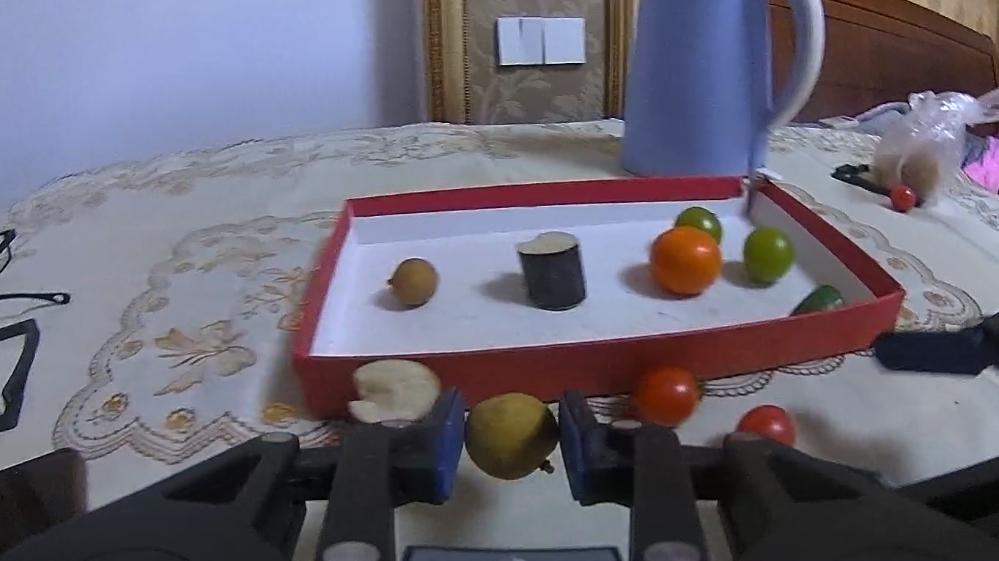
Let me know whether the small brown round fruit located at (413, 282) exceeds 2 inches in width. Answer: No
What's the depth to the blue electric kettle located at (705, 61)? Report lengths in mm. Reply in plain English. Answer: From where the picture was taken, the blue electric kettle located at (705, 61) is about 439 millimeters away.
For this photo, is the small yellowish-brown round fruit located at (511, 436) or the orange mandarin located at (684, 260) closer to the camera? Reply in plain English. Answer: Depth-wise, of the small yellowish-brown round fruit located at (511, 436) and the orange mandarin located at (684, 260), the nearer is the small yellowish-brown round fruit.
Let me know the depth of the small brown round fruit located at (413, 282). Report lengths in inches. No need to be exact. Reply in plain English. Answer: The depth of the small brown round fruit located at (413, 282) is 12 inches.
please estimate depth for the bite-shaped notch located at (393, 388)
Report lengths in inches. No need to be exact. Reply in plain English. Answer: The distance between the lens and the bite-shaped notch located at (393, 388) is 8 inches.
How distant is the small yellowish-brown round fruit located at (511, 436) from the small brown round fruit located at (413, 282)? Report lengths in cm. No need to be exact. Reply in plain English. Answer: Between the small brown round fruit located at (413, 282) and the small yellowish-brown round fruit located at (511, 436), the distance is 17 centimeters.
